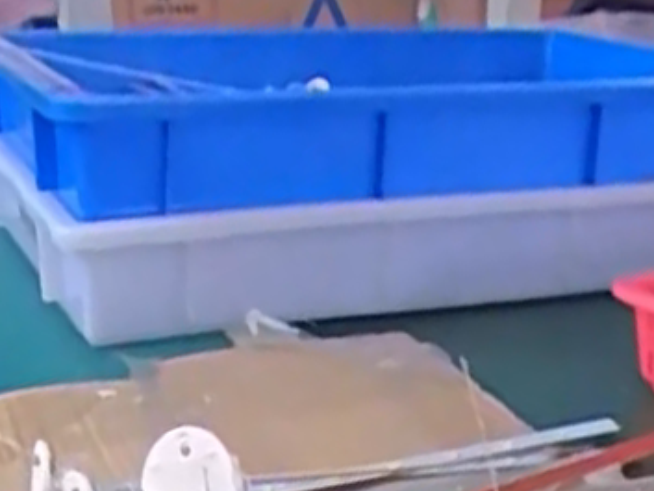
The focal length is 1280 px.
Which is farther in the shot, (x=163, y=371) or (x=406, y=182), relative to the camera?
(x=406, y=182)

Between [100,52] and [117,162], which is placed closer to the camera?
[117,162]

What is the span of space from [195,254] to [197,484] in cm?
34.8

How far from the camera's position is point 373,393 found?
681mm

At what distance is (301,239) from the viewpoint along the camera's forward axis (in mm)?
762

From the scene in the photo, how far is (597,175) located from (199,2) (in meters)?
0.694

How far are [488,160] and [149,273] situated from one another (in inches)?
8.91

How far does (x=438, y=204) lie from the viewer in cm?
79.2

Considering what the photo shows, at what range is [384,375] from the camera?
69.4 cm

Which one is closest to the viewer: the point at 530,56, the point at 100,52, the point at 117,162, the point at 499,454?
the point at 499,454

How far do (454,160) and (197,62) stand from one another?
0.295m

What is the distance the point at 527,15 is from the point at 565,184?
45.4cm

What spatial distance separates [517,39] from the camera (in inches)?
44.80

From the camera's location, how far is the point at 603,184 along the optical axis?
835mm

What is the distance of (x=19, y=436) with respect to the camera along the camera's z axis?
24.37 inches

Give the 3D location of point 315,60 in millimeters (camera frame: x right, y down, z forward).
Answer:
(-9, -156, 1071)

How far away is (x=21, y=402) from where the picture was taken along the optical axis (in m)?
0.632

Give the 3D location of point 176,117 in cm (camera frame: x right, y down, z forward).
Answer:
(-8.4, -7.2, 71.4)

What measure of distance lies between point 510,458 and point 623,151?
12.18 inches

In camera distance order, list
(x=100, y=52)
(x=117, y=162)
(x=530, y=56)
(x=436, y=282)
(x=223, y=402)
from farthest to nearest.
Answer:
(x=530, y=56) → (x=100, y=52) → (x=436, y=282) → (x=117, y=162) → (x=223, y=402)

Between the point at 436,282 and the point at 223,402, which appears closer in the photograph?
the point at 223,402

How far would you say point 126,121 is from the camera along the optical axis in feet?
2.338

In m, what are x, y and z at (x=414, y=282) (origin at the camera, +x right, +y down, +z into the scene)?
(0.056, 0.024, 0.821)
